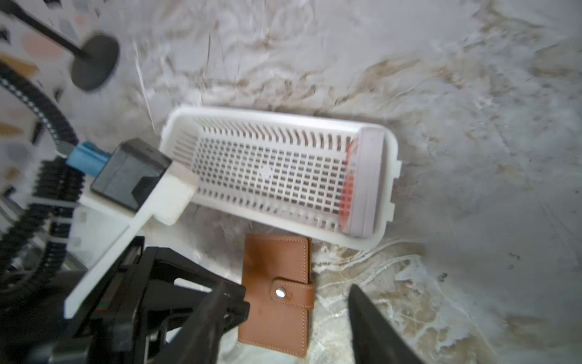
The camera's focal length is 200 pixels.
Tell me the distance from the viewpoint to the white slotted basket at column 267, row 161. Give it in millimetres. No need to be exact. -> 256 millimeters
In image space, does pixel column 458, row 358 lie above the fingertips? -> no
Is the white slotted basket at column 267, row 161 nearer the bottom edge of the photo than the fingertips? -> no
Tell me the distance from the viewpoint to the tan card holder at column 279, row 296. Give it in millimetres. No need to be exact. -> 205 millimeters
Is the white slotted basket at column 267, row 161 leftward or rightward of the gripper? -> left
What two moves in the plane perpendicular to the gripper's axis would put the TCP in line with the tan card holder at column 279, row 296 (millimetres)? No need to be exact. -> left by 5 millimeters; down by 102 millimeters
